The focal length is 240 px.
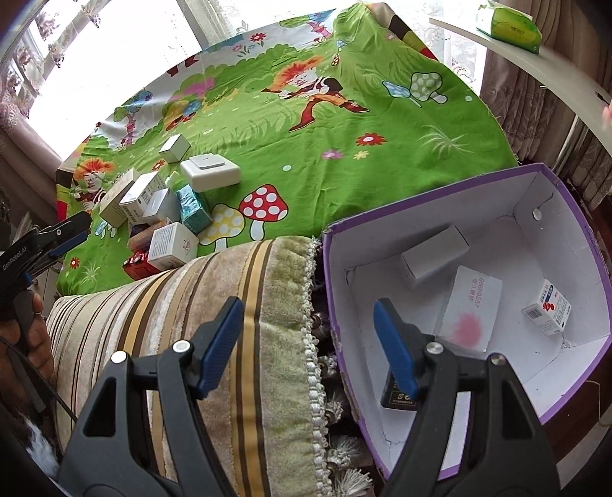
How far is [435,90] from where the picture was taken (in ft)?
0.819

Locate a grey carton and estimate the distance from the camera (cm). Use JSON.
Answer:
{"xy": [434, 256], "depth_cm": 23.8}

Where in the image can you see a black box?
[396, 393]

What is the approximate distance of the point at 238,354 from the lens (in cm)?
11.3

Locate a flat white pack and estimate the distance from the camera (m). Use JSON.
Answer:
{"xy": [472, 307], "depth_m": 0.203}

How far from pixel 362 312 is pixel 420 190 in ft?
0.509

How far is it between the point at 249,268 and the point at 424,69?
347 mm

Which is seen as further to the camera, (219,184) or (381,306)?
(219,184)

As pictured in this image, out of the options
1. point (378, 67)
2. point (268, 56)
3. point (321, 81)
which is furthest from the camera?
point (268, 56)

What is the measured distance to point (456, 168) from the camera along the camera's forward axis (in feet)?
0.679

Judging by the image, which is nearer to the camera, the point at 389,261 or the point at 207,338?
the point at 207,338

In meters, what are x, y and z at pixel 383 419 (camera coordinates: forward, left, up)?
(0.197, -0.084, -0.206)

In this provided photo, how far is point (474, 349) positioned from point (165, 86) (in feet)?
2.850

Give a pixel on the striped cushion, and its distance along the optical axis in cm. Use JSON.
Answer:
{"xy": [202, 306], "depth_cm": 13.1}

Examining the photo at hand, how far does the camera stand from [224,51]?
46.2 centimetres

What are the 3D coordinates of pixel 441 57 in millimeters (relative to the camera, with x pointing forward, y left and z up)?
(530, -450, 619)

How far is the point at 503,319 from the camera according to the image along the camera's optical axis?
0.210 meters

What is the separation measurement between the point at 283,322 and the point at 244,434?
0.075m

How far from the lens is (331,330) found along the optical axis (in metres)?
0.161

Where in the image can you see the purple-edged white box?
(573, 214)

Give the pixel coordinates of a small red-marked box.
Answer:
(549,311)

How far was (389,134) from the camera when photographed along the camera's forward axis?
10.22 inches

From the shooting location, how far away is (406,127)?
0.252 meters
